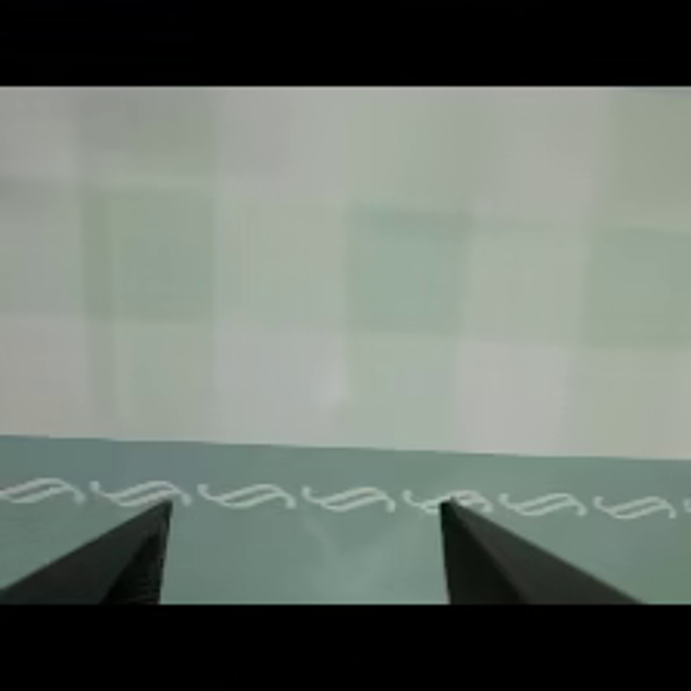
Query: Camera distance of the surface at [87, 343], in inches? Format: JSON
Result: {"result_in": 10.1}
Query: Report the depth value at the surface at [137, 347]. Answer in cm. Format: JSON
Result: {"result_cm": 25.9}
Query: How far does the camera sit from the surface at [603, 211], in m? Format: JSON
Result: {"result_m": 0.264}
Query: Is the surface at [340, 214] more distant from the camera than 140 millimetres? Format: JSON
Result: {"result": true}
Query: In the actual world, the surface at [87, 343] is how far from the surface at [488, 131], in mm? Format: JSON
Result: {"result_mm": 162}
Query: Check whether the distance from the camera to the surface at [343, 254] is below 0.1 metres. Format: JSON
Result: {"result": false}
